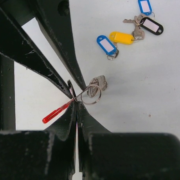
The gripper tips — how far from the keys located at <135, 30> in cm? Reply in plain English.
The gap between the jaw tips and the keys located at <135, 30> is about 23.4 cm.
